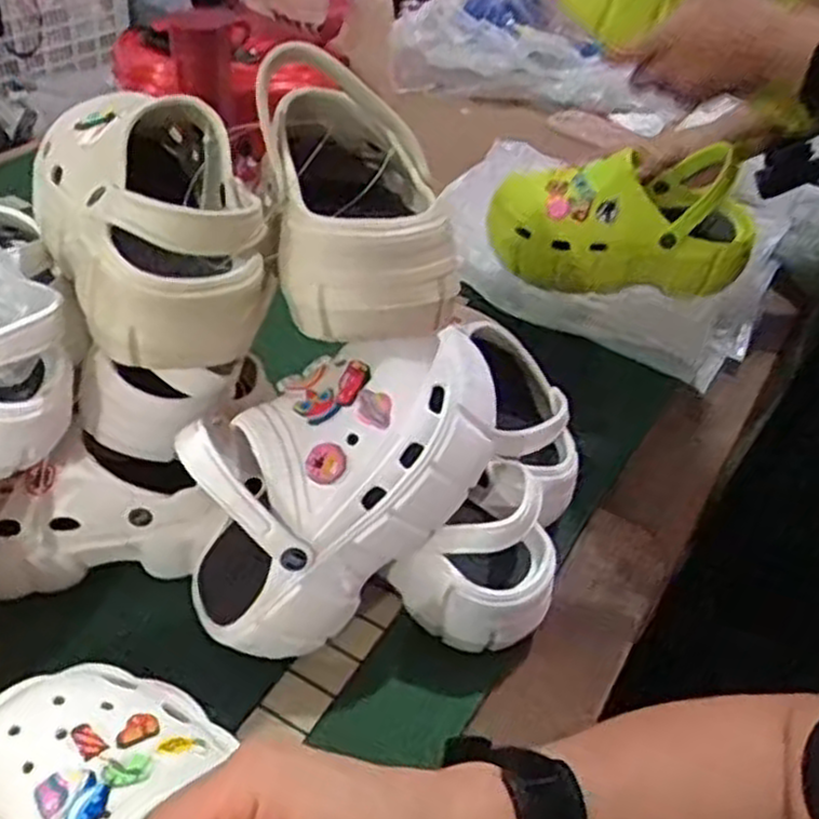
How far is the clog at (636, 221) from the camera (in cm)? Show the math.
Edges: (488, 234), (754, 217)
Real span ~ 26.9 cm
Apparent span = sqrt((754 - 488)**2 + (234 - 217)**2) = 267 px
Focal length ~ 840 px
Depth = focal length * real span / apparent span = 840 * 26.9 / 267 = 84.6 cm
